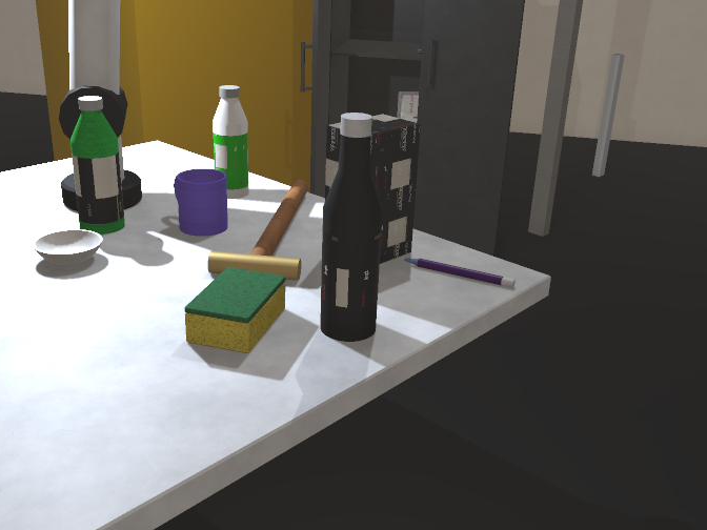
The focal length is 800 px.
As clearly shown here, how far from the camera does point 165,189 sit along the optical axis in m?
1.256

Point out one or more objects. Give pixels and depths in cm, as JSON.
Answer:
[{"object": "bottle", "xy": [97, 169], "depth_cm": 104.1}, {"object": "marker", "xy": [462, 271], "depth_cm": 98.8}, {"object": "sponge", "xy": [235, 309], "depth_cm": 80.2}]

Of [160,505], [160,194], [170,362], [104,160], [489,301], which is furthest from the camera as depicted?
[160,194]

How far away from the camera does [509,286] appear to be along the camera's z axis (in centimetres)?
96.7

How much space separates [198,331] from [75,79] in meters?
0.491

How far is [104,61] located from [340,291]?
0.529 meters

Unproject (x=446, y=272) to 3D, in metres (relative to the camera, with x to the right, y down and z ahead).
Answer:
(0.116, 0.010, 0.999)

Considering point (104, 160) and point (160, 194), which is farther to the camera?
point (160, 194)

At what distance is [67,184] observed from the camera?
1.154 m

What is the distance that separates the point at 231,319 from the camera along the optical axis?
2.593 ft

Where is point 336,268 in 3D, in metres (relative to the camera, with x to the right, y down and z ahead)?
(-0.017, 0.004, 0.804)

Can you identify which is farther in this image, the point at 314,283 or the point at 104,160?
the point at 104,160

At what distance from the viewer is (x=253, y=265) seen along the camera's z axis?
95.6cm

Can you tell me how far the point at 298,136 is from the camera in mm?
2472

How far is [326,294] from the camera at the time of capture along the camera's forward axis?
825 millimetres

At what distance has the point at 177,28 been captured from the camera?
2.032 metres

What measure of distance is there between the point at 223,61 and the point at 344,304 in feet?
4.988

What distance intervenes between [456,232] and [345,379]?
1.832m
